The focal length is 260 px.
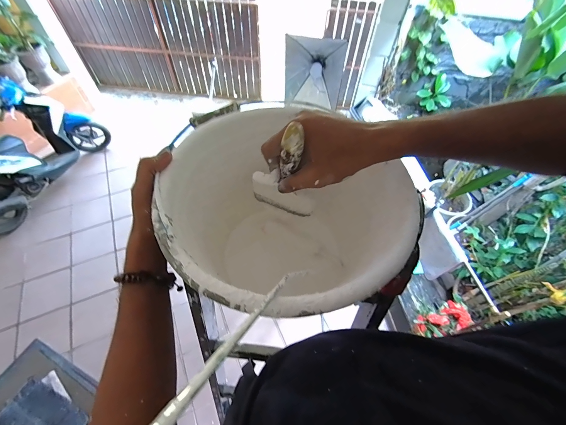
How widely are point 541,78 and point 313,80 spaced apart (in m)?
1.507

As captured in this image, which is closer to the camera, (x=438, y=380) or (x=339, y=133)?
(x=438, y=380)

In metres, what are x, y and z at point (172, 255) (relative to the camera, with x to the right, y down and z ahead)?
(-0.102, 0.040, 0.246)

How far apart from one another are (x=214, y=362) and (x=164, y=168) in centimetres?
24.2

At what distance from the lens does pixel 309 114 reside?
29.0 cm

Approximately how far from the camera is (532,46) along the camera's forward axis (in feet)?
4.905

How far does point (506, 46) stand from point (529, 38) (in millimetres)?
423

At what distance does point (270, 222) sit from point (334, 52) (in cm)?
212.0

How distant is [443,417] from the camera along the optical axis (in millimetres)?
185

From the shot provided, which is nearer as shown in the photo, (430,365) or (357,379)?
(430,365)

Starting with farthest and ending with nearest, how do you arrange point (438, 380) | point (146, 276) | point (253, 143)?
point (253, 143), point (146, 276), point (438, 380)

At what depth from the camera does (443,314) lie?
1573 mm

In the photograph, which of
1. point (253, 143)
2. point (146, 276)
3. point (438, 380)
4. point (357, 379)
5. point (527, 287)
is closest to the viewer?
point (438, 380)

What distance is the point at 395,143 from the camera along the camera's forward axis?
10.54 inches

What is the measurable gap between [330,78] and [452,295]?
6.475ft

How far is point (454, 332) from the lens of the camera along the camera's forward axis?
1.532 metres

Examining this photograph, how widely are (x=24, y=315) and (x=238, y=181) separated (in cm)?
267.7

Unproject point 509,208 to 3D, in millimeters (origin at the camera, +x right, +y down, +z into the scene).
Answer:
(1412, -25, 1646)

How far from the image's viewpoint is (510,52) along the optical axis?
1744mm

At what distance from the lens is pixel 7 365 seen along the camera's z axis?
192.6 cm

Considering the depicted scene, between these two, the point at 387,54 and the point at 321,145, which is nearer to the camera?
the point at 321,145

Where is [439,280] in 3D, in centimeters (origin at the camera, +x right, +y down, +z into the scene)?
(123.2, 53.6, 208.1)

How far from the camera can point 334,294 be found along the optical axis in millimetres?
231
